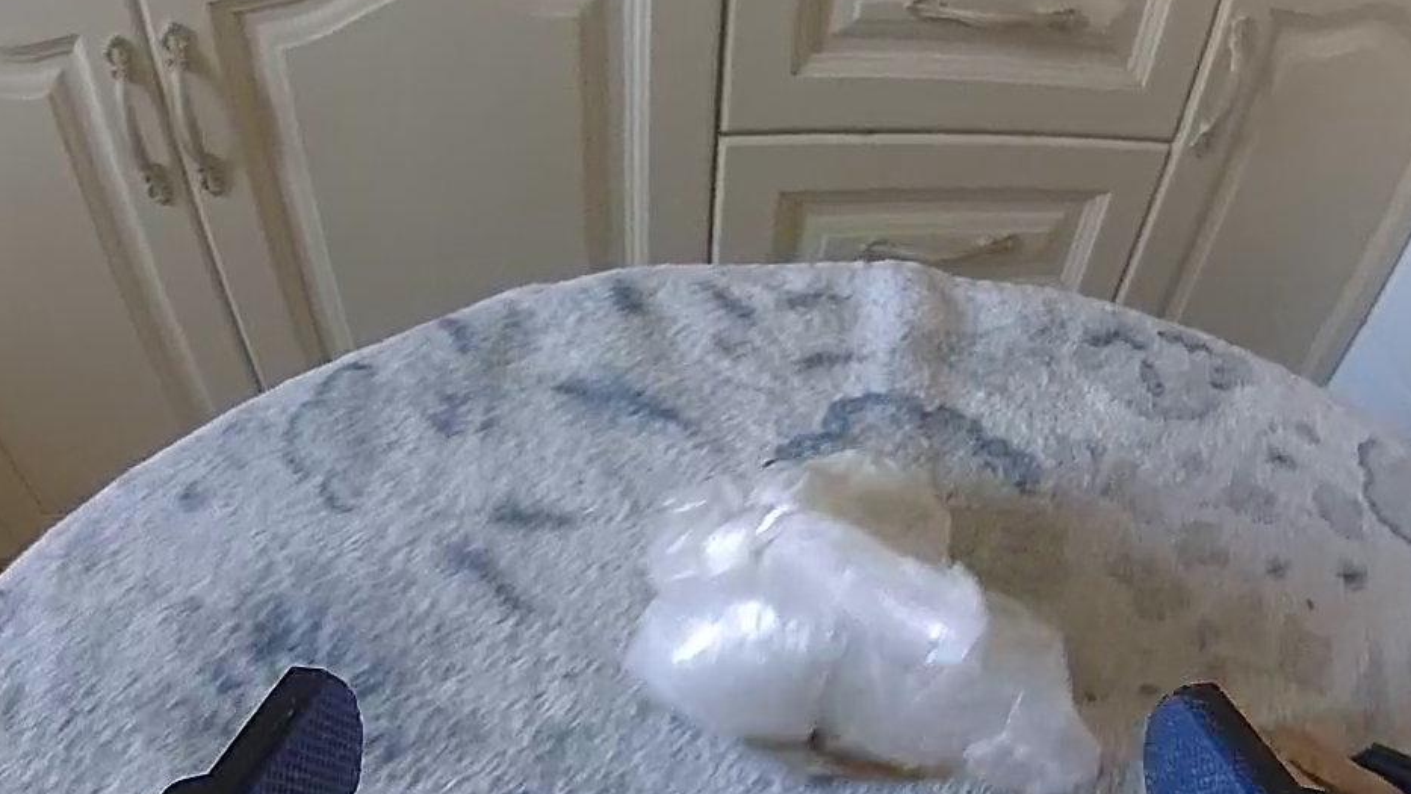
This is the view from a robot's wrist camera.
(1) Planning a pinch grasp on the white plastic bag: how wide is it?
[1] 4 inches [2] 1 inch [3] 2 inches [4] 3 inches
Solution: [4] 3 inches
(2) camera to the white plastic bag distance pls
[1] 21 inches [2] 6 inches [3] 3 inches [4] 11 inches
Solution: [2] 6 inches
